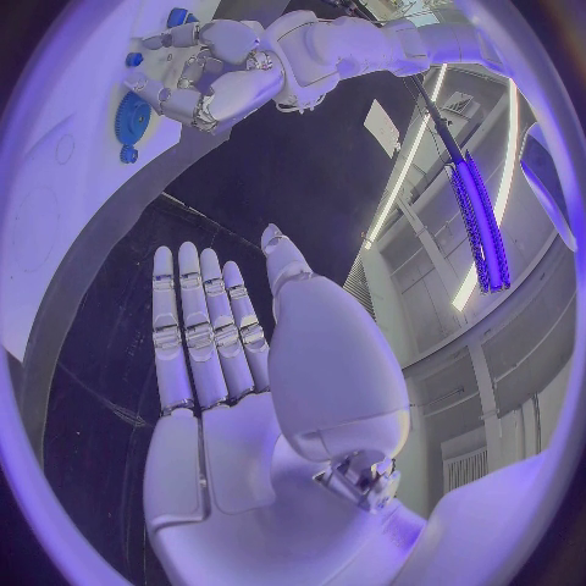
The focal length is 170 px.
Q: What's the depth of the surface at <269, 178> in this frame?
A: 0.805 metres
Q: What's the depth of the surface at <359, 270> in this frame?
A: 1.931 metres
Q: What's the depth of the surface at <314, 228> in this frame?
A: 0.973 metres
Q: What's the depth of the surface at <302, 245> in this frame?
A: 0.993 metres
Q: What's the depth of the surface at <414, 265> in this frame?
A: 2.339 metres
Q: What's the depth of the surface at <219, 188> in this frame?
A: 0.768 metres
